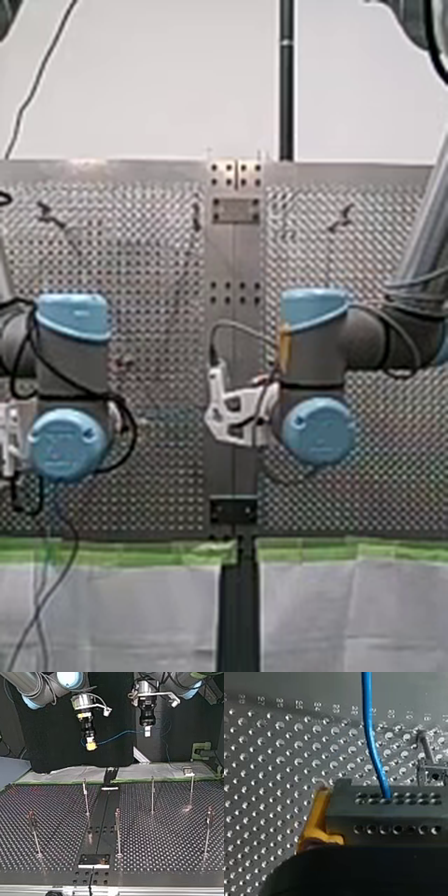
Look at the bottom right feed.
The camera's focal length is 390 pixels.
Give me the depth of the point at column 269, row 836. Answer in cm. 50.0 cm
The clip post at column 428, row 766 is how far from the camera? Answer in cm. 32.5 cm
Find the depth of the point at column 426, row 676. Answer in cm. 40.6 cm
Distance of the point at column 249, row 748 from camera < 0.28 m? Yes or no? No
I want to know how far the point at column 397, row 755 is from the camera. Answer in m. 0.442 m
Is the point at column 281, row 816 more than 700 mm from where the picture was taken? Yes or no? No
